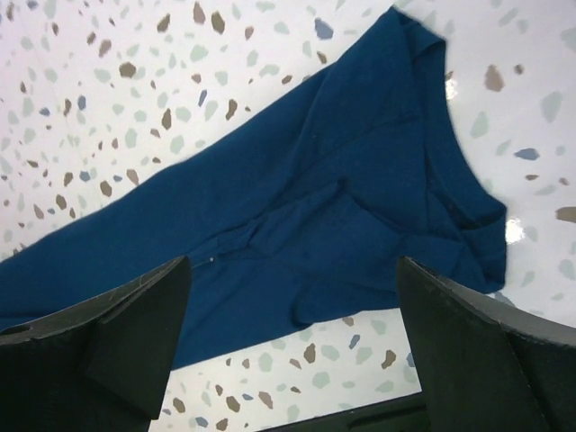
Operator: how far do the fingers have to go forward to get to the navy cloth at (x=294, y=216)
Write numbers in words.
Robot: One hundred twenty-eight millimetres
